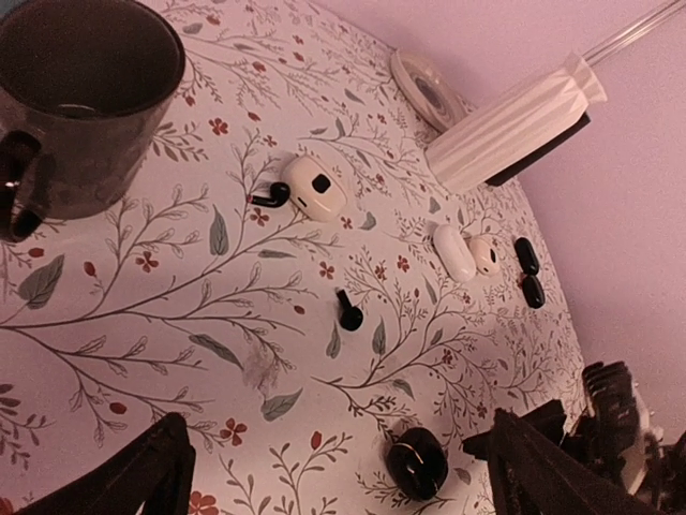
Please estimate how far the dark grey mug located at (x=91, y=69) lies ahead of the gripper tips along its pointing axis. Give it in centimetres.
11.2 cm
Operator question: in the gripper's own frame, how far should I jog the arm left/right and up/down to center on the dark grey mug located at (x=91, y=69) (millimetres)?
133 mm left, 112 mm up
